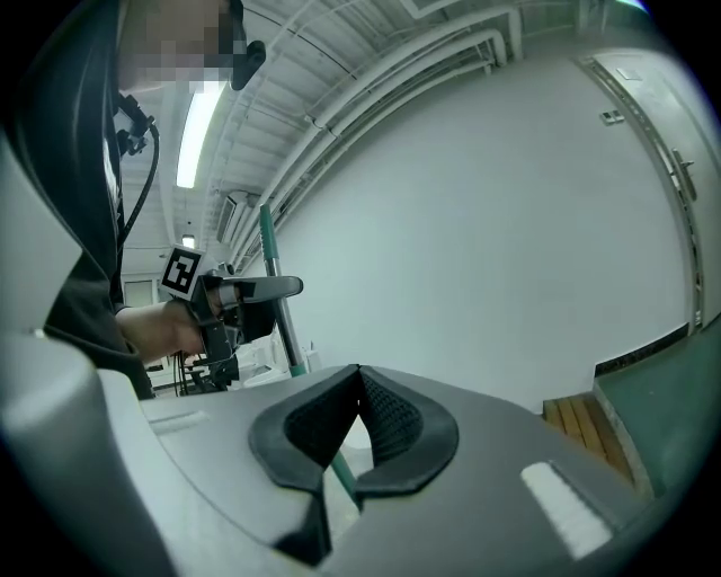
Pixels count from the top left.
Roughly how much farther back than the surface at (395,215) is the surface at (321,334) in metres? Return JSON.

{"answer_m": 0.63}

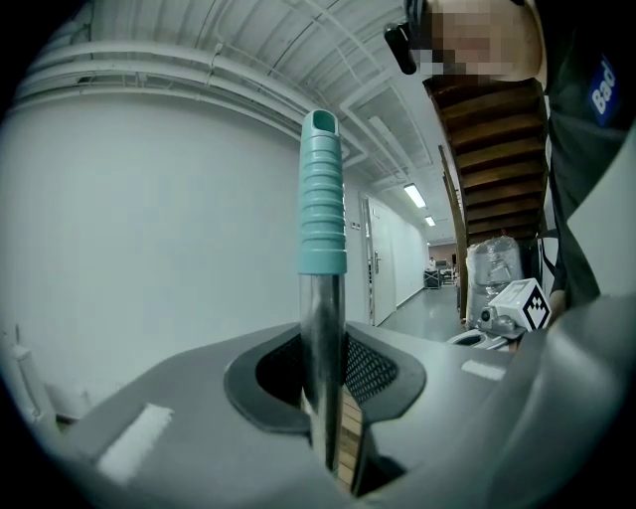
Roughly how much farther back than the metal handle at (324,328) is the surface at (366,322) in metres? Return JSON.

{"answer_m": 1.76}

